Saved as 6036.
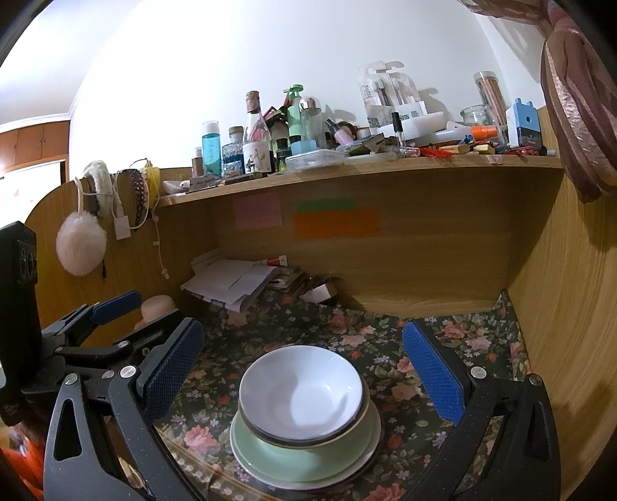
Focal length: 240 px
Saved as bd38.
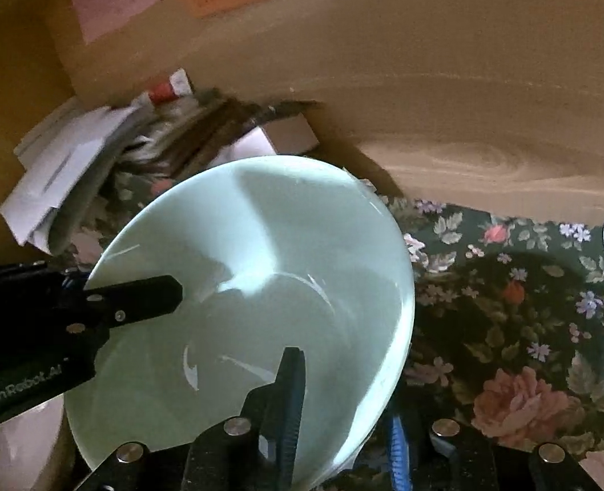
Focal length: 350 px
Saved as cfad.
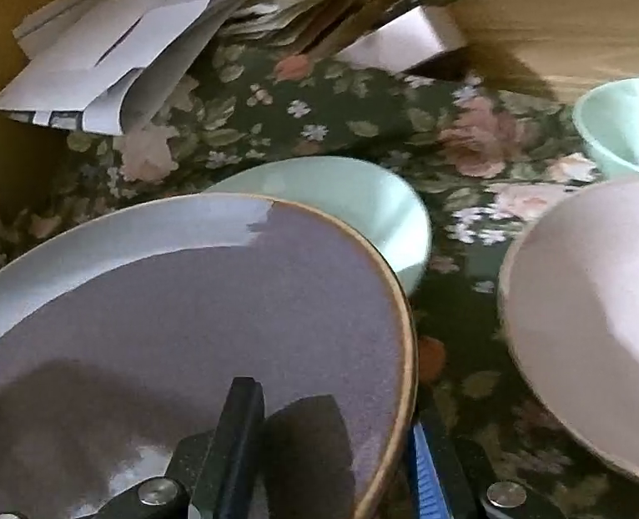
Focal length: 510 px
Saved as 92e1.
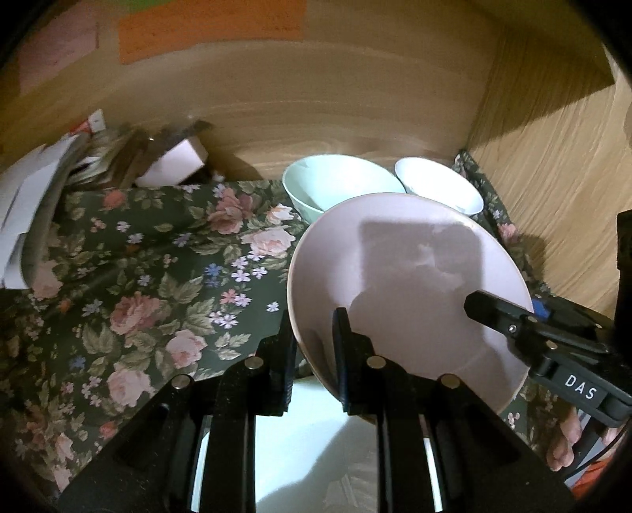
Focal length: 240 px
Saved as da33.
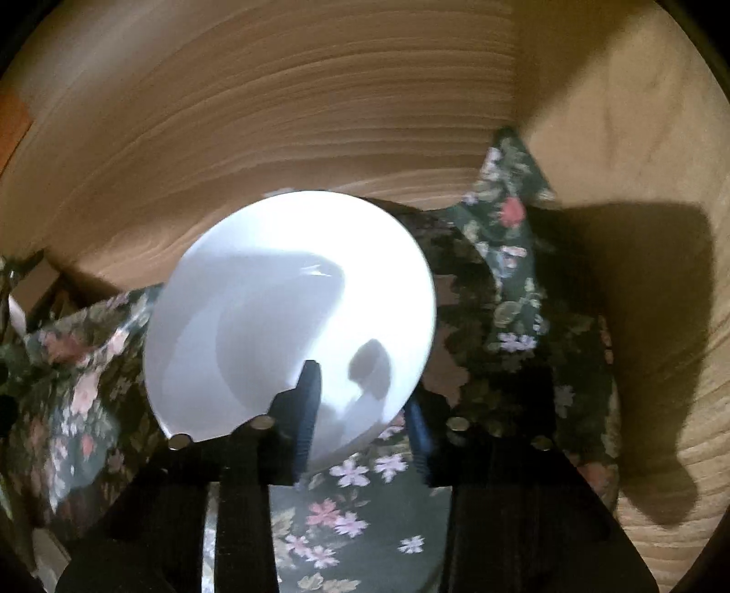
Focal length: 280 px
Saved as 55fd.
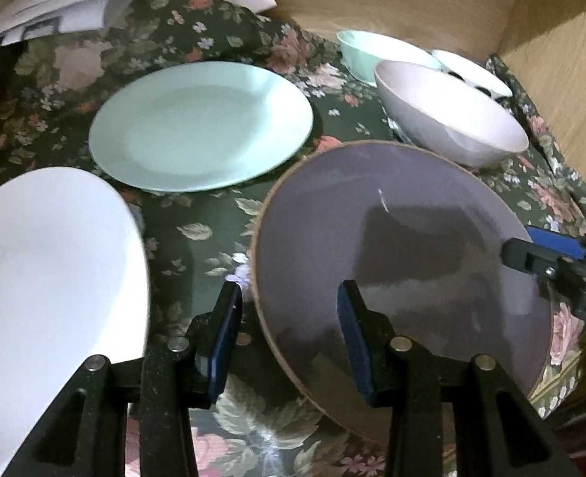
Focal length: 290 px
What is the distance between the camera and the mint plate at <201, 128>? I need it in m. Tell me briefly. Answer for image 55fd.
The camera is 0.216 meters from the mint plate at <201, 128>.

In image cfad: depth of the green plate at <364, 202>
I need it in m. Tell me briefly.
That's 0.318 meters.

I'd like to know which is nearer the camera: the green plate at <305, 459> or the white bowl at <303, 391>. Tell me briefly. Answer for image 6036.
The green plate is closer.

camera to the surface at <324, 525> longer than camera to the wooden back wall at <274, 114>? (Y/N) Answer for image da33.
N.

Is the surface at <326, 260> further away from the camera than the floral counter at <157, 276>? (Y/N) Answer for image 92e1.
N.

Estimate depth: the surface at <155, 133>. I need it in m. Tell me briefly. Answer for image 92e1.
0.217 meters or so.

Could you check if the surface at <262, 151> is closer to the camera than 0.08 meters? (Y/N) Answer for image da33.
N.

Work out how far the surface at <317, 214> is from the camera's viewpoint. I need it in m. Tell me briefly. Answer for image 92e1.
About 0.235 meters from the camera.

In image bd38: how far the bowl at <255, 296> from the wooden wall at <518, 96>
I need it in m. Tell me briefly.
0.226 meters or so.

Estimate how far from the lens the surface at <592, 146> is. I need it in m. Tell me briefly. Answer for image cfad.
I'd estimate 0.245 meters.

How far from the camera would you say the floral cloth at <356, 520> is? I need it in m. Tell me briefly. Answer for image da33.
Estimated at 0.095 meters.

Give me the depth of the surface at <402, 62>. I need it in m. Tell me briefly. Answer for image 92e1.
Roughly 0.227 meters from the viewpoint.

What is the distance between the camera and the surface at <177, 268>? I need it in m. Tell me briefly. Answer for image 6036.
The depth is 0.545 meters.

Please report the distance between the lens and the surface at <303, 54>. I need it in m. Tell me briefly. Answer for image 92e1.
0.203 meters, roughly.

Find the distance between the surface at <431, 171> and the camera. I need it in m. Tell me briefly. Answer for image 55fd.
Somewhere near 0.190 meters.

